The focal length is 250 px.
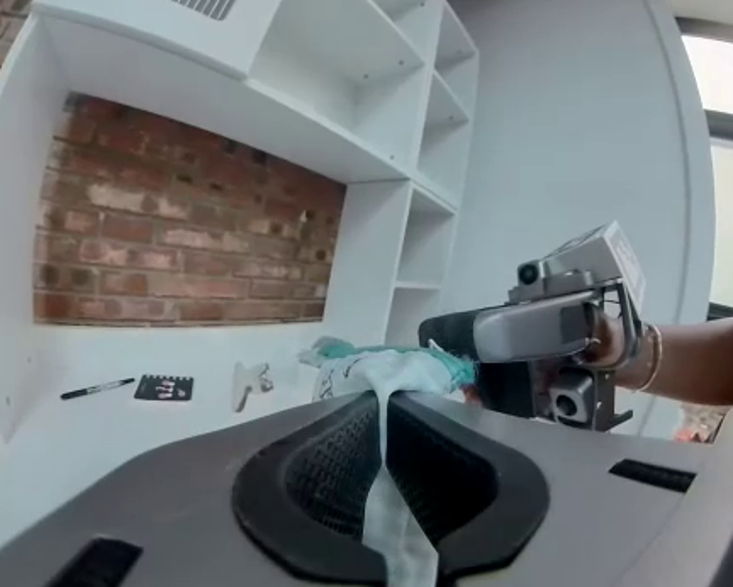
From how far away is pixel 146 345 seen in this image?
427 millimetres

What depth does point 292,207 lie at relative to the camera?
0.696 meters

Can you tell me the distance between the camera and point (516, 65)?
692 mm

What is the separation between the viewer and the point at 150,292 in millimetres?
486

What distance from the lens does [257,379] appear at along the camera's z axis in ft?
1.603

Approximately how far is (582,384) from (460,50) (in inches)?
42.93

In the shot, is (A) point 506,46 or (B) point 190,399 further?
(A) point 506,46

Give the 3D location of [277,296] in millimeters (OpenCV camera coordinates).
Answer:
(-261, 10, 737)

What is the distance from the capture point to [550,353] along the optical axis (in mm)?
119

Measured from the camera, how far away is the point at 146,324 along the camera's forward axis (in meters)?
0.493

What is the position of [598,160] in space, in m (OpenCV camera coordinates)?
(0.732, -0.403, 0.570)

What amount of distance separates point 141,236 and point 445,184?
0.854 meters

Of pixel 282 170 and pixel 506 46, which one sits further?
pixel 506 46

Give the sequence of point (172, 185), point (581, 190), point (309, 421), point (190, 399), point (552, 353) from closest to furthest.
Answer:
point (309, 421), point (552, 353), point (190, 399), point (172, 185), point (581, 190)

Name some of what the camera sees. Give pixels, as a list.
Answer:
- fabric (384, 513)

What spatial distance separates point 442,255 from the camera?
2.598ft

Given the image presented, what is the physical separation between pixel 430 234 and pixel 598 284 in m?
0.707

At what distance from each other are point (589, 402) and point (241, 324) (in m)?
0.730
